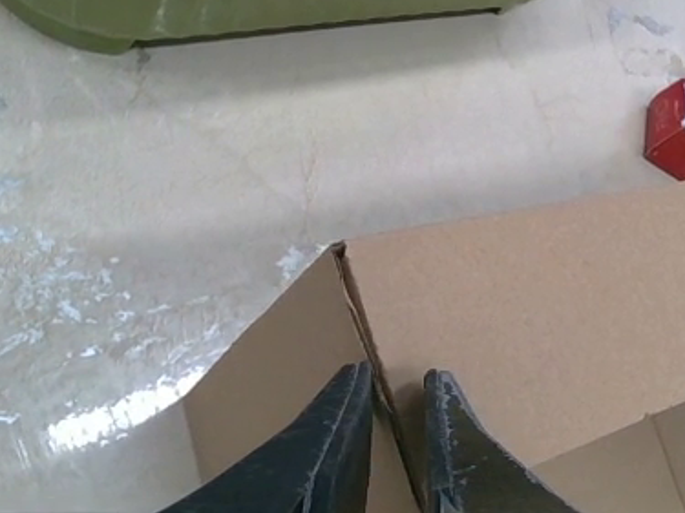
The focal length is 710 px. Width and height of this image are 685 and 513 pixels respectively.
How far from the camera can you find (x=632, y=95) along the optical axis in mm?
485

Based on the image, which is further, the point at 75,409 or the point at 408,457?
the point at 75,409

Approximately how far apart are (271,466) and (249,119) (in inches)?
11.38

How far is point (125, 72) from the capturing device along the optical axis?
0.346m

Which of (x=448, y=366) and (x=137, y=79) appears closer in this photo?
(x=448, y=366)

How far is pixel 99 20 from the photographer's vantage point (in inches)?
12.28

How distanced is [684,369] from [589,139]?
0.309 meters

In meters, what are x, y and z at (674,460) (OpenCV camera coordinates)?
(0.191, 0.118, 0.388)

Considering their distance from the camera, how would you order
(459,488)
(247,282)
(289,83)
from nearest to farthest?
(459,488), (247,282), (289,83)

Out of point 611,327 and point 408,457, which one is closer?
point 408,457

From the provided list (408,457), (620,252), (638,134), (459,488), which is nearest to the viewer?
(459,488)

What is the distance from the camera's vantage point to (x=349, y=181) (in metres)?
0.374

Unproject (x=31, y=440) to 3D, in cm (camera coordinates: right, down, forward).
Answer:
(-11.6, 7.0, 28.4)

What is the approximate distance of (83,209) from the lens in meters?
0.319

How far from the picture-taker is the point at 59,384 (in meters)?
0.294

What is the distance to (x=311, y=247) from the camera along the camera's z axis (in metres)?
0.354

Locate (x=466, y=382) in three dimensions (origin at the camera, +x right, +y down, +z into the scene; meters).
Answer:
(0.027, 0.028, 0.153)

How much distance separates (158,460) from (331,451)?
0.723 ft

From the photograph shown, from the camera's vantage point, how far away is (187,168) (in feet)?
1.125

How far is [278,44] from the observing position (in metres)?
0.384

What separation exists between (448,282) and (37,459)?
0.197m

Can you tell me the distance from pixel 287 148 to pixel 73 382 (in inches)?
5.84

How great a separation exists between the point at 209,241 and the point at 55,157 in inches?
2.86
